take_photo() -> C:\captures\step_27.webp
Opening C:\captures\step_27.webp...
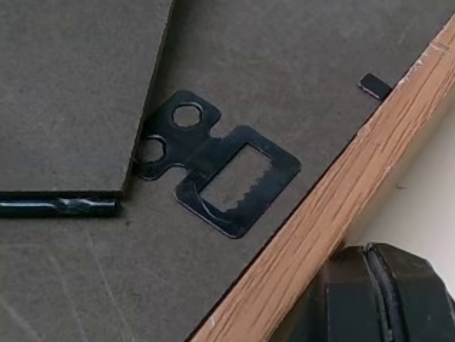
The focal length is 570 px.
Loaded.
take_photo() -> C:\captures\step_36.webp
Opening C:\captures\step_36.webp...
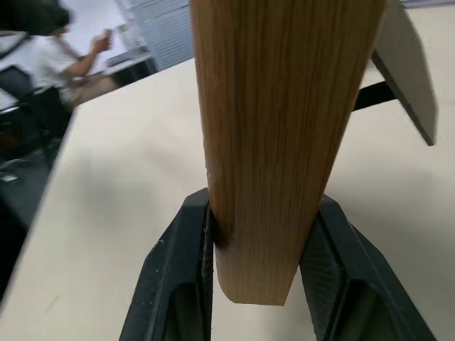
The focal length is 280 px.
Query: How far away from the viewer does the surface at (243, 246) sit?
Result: around 3.1 inches
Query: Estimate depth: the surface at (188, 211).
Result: around 2.8 inches
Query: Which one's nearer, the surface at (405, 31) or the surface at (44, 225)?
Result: the surface at (405, 31)
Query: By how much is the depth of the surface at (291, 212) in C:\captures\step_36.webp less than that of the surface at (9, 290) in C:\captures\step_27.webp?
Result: 0.9 inches
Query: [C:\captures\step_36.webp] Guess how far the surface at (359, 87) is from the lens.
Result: around 2.1 inches
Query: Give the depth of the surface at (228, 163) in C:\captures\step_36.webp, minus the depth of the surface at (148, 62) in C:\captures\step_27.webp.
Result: -2.0 inches
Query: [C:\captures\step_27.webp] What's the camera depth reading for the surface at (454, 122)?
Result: around 5.6 inches
